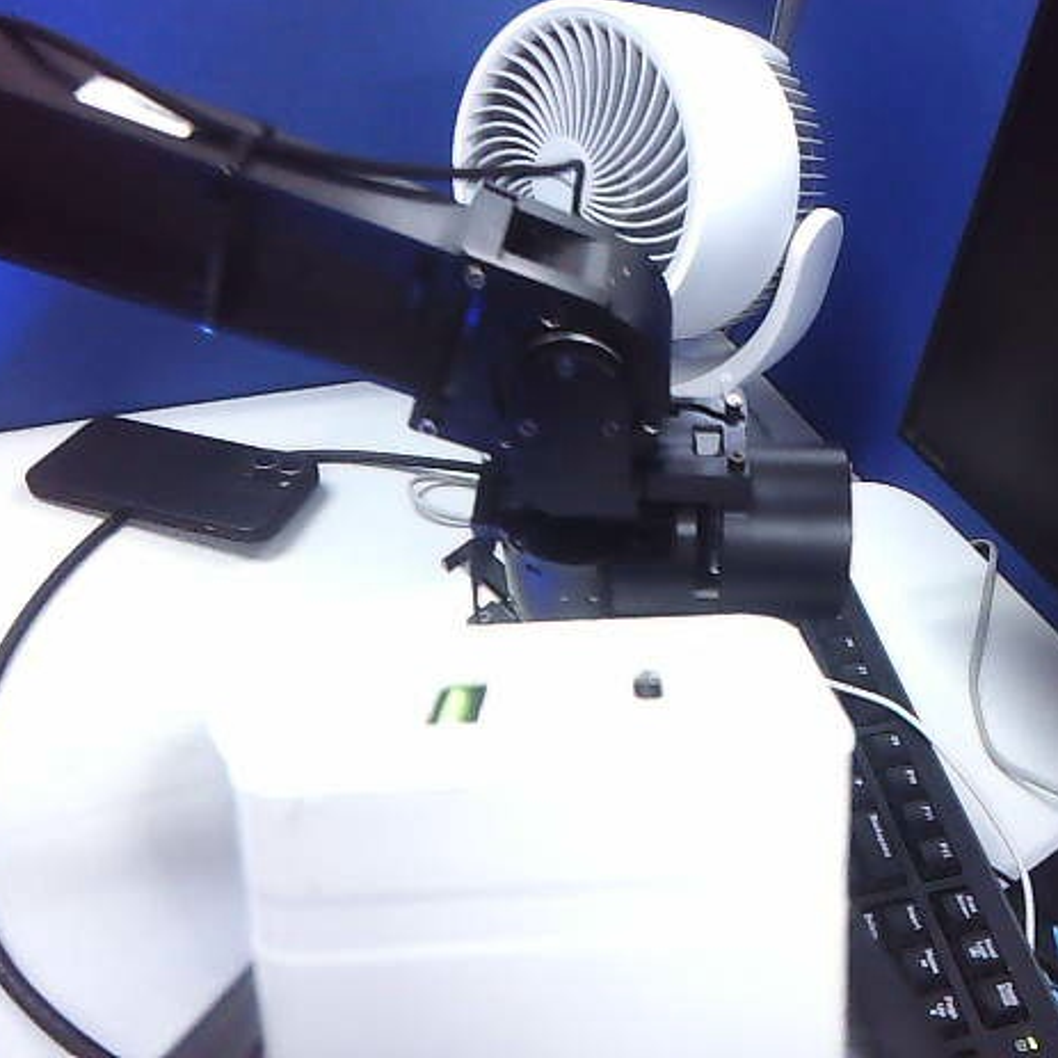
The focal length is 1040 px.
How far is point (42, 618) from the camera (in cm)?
59.5
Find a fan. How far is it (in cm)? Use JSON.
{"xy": [682, 110], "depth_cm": 55.3}
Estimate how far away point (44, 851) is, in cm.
49.7
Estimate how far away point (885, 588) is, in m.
0.655
